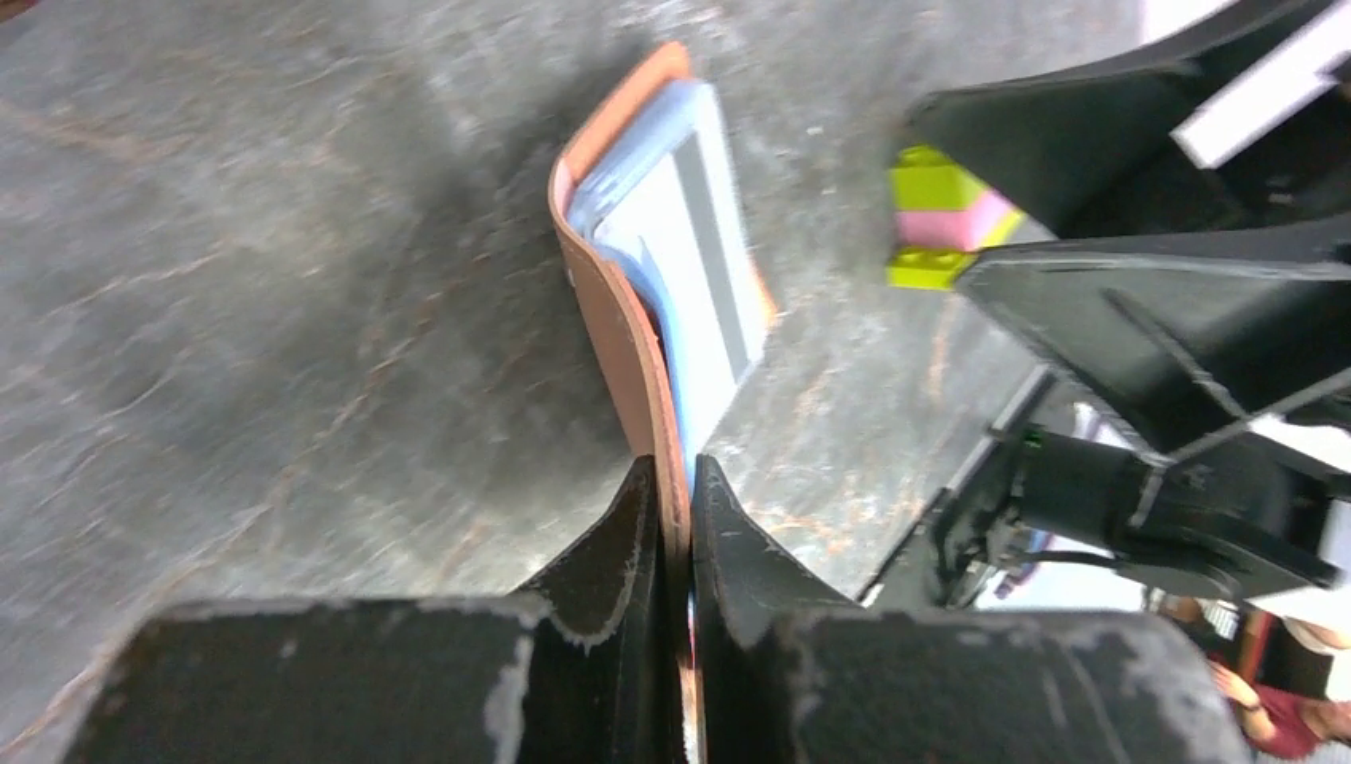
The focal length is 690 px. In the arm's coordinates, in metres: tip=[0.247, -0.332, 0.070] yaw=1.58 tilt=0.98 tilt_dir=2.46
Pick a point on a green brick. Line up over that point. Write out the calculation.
Green brick: at (935, 187)
Going straight down, the gripper lands at: (532, 423)
Offset right in the image ≈ 0.179 m
Offset up in the image ≈ 0.071 m
Image right, in the arm's axes = (cos(yaw), sin(yaw)) = (cos(1.58), sin(1.58)) = (-0.009, 1.000)
Image up, in the arm's axes = (-sin(yaw), cos(yaw)) = (-1.000, -0.009)
Move = offset right * image right + offset up * image up = 0.179 * (-0.009, 1.000) + 0.071 * (-1.000, -0.009) = (-0.073, 0.178) m
New position = tip + move = (0.247, -0.332) + (-0.073, 0.178) = (0.174, -0.154) m
Length of the move = sqrt((-0.073)^2 + 0.178^2) = 0.192 m
Lined up before the move (within 0.02 m)? 0.192 >= 0.02, so no
